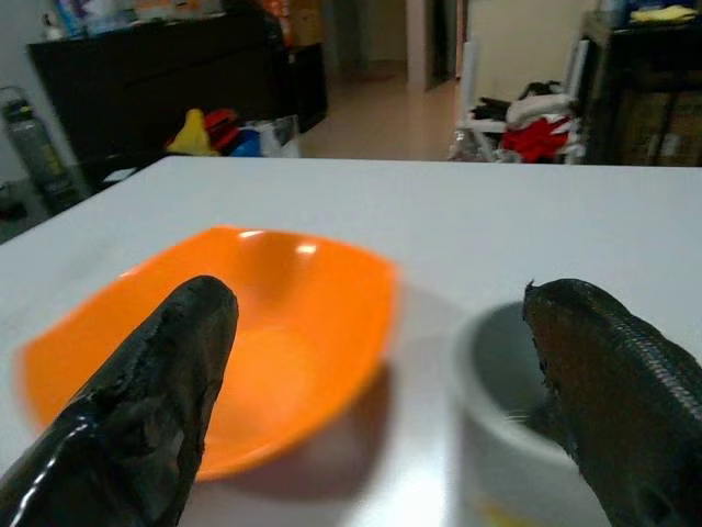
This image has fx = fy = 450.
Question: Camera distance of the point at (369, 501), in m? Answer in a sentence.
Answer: The distance from the camera to the point at (369, 501) is 0.207 m.

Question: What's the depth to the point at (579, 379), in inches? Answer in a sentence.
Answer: In camera coordinates, the point at (579, 379) has a depth of 3.1 in.

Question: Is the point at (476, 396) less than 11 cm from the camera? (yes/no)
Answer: no

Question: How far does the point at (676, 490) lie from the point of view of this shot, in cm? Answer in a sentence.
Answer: The point at (676, 490) lies at roughly 6.0 cm from the camera.

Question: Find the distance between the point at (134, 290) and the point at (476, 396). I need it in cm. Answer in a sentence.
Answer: The point at (476, 396) lies at a distance from the point at (134, 290) of about 22.3 cm.

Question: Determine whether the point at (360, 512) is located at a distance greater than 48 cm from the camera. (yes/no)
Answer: no

